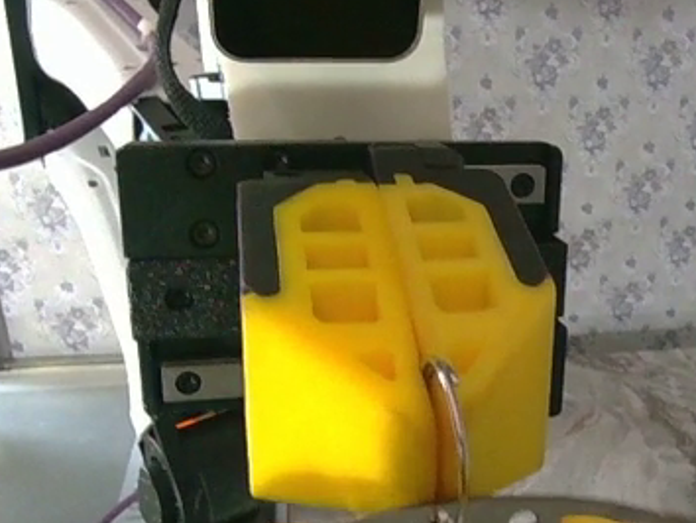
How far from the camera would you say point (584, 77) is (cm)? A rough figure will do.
72 cm.
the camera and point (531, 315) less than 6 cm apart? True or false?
False.
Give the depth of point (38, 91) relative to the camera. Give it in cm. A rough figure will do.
47 cm.
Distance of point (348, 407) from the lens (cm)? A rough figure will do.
11 cm.
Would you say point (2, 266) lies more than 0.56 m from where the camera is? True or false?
True.
